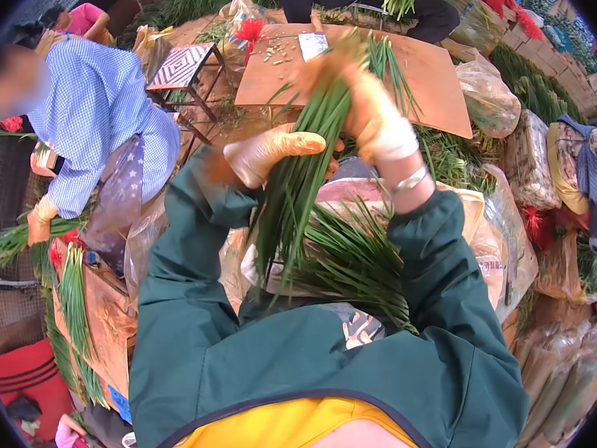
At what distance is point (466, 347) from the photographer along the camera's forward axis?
6.27 inches

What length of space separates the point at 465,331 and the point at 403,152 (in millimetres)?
217

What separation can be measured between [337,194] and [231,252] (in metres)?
0.336

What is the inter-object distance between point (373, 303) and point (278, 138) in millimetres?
321

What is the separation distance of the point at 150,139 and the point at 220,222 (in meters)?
0.488

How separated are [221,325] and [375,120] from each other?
30.1 cm

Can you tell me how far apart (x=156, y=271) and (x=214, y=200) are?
0.134m

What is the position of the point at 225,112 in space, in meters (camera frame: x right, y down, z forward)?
(-0.350, -0.539, 0.973)

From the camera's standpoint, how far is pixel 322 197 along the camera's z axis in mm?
463

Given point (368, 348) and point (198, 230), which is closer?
point (368, 348)

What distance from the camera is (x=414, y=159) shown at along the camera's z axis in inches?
9.28

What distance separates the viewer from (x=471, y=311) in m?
0.194

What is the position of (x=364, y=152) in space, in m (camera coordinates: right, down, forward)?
(0.077, -0.082, 0.247)

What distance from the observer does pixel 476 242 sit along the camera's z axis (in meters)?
0.465

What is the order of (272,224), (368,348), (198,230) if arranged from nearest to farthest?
(368,348)
(198,230)
(272,224)

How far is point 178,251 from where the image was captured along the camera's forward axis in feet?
0.836

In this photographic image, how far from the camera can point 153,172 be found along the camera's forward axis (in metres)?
0.568

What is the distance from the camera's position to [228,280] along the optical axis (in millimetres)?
608

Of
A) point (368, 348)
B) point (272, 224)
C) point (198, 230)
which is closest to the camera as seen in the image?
point (368, 348)

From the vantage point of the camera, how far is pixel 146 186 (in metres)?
0.571

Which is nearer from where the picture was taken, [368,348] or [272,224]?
[368,348]

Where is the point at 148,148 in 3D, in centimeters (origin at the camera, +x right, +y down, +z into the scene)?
(-43.1, -21.6, 52.9)
